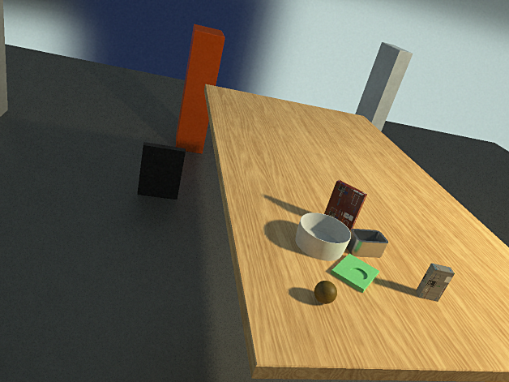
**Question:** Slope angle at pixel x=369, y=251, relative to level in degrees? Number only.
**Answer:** 90

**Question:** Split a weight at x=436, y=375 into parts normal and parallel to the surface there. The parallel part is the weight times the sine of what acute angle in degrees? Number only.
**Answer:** 90

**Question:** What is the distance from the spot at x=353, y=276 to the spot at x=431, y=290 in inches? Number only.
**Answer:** 6

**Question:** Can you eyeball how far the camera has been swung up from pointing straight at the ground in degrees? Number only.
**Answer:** 63

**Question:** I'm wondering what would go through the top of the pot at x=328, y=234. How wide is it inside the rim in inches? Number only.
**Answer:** 4

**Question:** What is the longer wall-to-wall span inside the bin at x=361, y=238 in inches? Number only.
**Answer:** 3

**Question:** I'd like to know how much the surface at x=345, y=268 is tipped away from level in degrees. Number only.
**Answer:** 0

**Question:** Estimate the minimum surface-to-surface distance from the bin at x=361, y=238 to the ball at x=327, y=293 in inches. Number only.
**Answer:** 7

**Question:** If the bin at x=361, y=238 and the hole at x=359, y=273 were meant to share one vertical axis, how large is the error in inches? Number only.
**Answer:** 4

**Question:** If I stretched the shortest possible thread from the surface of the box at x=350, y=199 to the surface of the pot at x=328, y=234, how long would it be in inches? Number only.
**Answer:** 2

